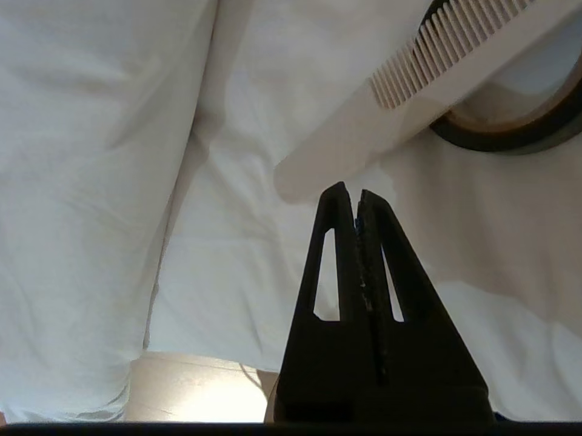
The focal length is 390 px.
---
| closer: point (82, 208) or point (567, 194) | Point (567, 194) |
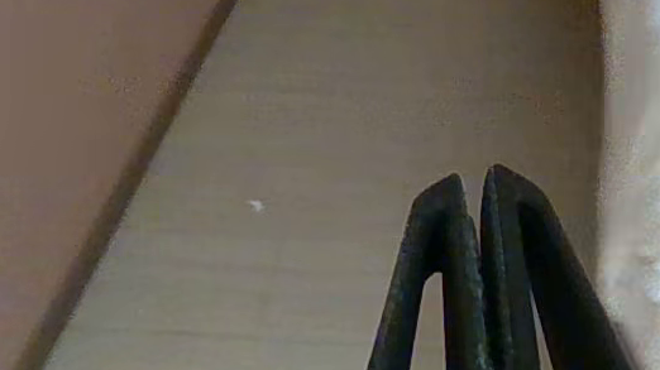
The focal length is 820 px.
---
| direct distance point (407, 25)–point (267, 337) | 78 centimetres |
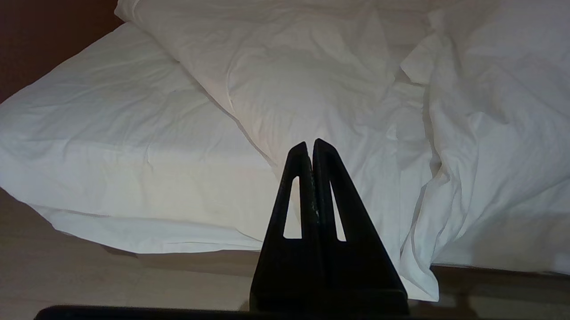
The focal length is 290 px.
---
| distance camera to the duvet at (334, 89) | 45 centimetres |
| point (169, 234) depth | 62 centimetres |
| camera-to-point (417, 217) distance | 36 centimetres |
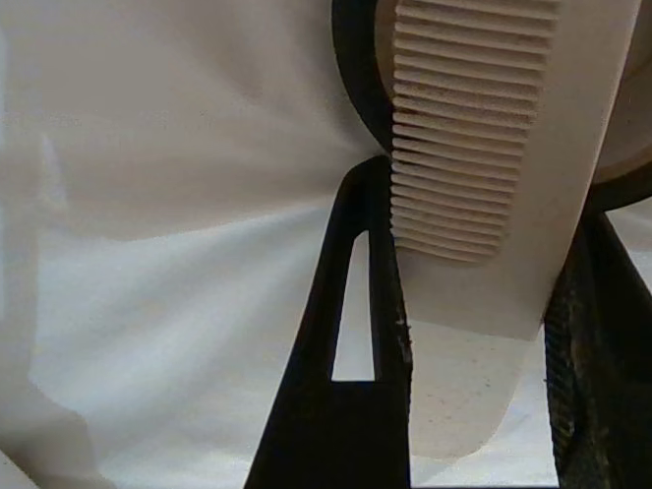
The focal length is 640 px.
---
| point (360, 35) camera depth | 9 centimetres |
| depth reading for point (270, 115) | 11 centimetres |
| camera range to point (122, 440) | 16 centimetres |
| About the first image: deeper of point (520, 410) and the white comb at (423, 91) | Point (520, 410) |
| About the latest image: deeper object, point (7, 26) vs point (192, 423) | Point (192, 423) |
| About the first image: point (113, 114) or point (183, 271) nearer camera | Point (113, 114) |
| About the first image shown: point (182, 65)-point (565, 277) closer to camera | Point (565, 277) |
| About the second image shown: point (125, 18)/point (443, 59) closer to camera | Point (125, 18) |
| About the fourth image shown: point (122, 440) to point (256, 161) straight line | 9 centimetres |
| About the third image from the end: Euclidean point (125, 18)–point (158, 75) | 15 centimetres |
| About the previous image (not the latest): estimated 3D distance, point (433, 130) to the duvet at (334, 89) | 16 centimetres |
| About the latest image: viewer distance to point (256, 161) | 11 centimetres |
